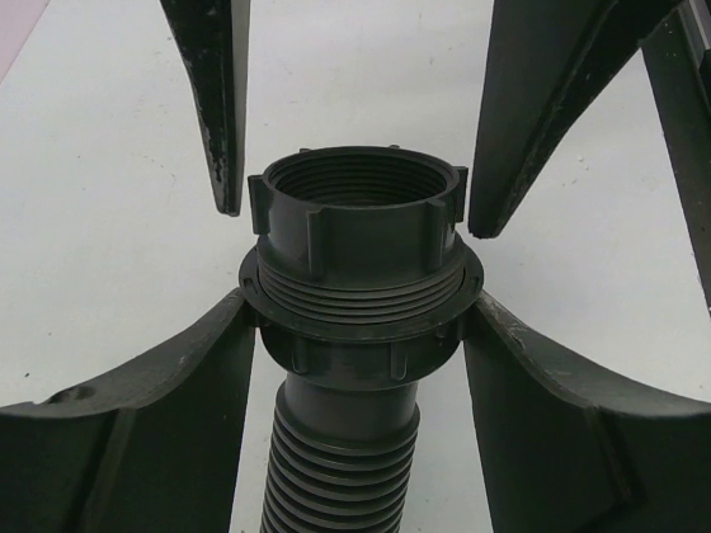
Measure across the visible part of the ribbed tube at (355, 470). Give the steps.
True size ≈ 4.2 cm
Endpoints: (270, 468), (409, 472)
Size in pixels = √((409 - 270)² + (472 - 468)²) = 139 px
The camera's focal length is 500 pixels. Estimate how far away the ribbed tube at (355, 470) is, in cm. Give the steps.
Distance = focal length · true size / size in pixels = 500 · 4.2 / 139 = 15.1 cm
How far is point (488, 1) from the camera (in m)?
0.454
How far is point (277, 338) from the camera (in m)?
0.127
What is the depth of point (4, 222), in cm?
47.7
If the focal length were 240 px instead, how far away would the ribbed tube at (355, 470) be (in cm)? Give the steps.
Distance = focal length · true size / size in pixels = 240 · 4.2 / 139 = 7.3 cm
